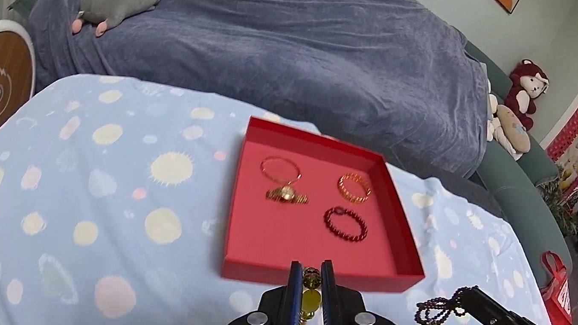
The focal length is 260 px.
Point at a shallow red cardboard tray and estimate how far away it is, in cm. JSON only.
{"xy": [268, 233], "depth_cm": 31.6}
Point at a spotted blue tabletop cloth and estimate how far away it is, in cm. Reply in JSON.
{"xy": [100, 193], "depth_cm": 24.8}
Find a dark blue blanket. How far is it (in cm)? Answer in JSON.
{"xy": [273, 25], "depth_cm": 99.4}
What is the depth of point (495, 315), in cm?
15.1
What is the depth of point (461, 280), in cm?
39.8
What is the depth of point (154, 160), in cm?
31.6
